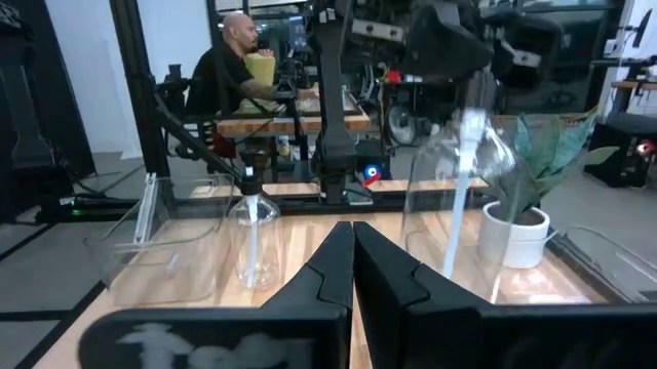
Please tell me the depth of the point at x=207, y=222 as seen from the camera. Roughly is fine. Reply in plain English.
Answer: Around 28 in.
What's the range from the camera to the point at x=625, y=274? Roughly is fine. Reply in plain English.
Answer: About 18 in from the camera.
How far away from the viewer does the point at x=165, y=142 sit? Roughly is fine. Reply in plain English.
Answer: The depth is 27 in.
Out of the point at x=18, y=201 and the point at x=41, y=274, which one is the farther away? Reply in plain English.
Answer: Probably the point at x=18, y=201.
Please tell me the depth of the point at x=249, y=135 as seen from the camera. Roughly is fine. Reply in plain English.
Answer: Depth: 67 in.
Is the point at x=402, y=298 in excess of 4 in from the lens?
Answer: No
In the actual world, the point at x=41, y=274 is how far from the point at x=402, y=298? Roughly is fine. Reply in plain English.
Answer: 102 in
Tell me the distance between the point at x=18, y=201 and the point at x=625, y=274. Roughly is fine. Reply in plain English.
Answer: Approximately 145 in.
